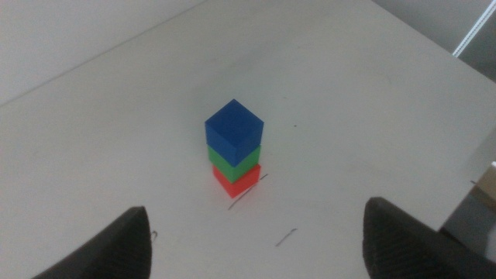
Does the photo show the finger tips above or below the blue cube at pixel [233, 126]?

below

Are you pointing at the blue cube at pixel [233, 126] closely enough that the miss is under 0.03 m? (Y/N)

N

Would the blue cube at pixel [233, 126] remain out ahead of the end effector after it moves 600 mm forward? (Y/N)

N

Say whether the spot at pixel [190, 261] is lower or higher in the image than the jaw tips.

lower

